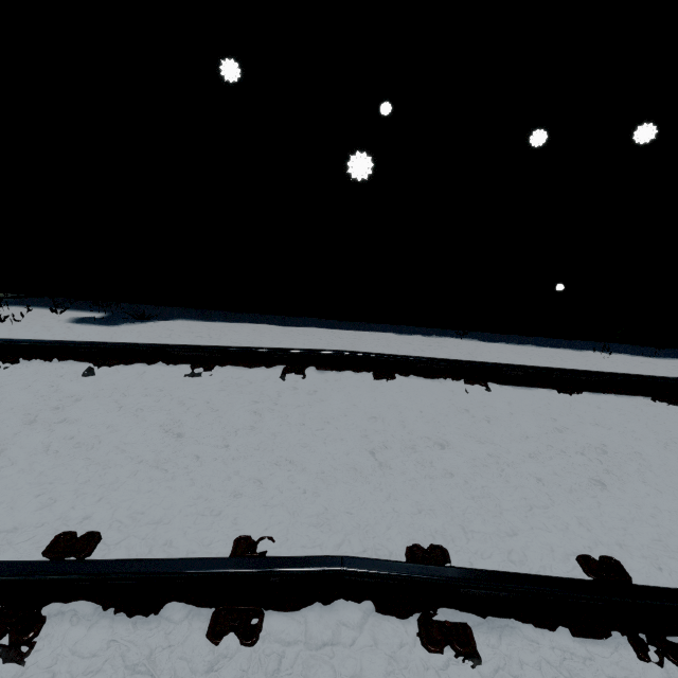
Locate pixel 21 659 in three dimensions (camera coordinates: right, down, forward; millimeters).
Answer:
(-1112, 1123, 1188)

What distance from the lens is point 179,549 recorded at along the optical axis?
156 cm

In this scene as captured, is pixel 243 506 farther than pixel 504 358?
No

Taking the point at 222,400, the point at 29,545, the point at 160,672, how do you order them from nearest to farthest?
the point at 160,672 < the point at 29,545 < the point at 222,400

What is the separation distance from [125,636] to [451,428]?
2198mm

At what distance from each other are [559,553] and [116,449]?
8.45 feet

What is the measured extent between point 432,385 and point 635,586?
191 cm

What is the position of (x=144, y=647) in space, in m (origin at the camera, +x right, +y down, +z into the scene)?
(-0.70, 1.11, 1.22)

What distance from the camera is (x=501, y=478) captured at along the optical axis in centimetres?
214

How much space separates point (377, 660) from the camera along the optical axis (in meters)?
1.24

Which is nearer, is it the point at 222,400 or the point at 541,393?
the point at 222,400

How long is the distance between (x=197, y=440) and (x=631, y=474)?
294cm

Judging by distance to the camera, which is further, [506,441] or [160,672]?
[506,441]

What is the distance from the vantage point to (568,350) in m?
4.52

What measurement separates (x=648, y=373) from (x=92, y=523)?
16.7 ft

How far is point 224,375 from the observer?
310 centimetres

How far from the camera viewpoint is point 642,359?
169 inches

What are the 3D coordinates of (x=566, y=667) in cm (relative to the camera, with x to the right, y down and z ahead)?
(85, 123, 127)

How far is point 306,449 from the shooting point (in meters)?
2.26

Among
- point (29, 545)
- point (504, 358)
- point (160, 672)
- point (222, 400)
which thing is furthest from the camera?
point (504, 358)

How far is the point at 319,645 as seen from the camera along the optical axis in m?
1.27

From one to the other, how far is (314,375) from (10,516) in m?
2.14

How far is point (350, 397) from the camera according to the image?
2.90 metres
